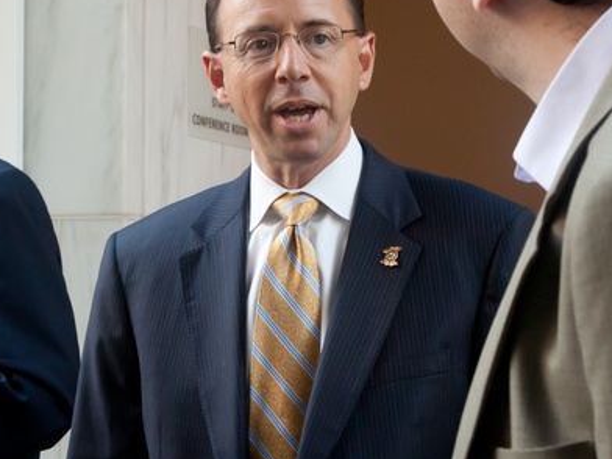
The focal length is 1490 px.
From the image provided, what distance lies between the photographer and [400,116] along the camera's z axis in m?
9.94

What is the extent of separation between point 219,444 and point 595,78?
1202 millimetres

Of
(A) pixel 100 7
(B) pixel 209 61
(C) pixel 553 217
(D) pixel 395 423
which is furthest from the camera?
(A) pixel 100 7

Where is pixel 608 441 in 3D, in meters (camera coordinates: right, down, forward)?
(0.23, 0.16, 1.17)

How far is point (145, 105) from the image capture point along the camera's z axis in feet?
16.0

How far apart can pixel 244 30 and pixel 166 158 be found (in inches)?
89.0

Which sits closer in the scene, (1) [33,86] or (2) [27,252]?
(2) [27,252]

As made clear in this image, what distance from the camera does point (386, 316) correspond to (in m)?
2.44

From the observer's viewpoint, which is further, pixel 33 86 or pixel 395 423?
pixel 33 86

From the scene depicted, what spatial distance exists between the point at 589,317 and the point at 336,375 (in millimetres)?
1236

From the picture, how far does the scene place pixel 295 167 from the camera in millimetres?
2619

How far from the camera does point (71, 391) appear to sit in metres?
3.09

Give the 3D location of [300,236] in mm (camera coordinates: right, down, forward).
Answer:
(-10, 12, 2581)

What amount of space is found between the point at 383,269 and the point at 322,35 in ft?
1.61

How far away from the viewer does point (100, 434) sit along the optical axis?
8.58 ft

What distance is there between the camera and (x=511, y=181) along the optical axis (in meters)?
9.73

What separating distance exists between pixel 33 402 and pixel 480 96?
7339 mm

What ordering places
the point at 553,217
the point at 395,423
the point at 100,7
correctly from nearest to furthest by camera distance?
the point at 553,217
the point at 395,423
the point at 100,7

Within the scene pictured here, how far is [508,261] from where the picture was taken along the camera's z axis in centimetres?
252

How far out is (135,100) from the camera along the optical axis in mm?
4835

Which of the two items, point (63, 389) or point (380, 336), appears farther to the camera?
point (63, 389)

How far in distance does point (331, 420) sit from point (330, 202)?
1.38 ft

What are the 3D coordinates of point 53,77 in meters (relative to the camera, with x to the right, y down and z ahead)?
(-0.83, -0.50, 4.87)
